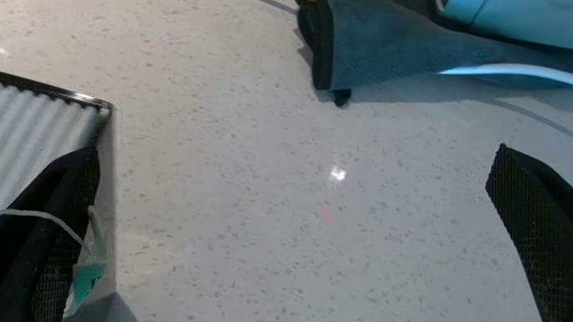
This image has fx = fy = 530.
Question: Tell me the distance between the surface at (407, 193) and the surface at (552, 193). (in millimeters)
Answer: Roughly 264 mm

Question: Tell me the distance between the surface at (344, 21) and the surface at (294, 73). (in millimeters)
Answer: Roughly 53 mm

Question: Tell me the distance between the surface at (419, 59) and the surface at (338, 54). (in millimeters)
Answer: Roughly 69 mm

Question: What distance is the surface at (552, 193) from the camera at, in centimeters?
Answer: Roughly 10.8 cm

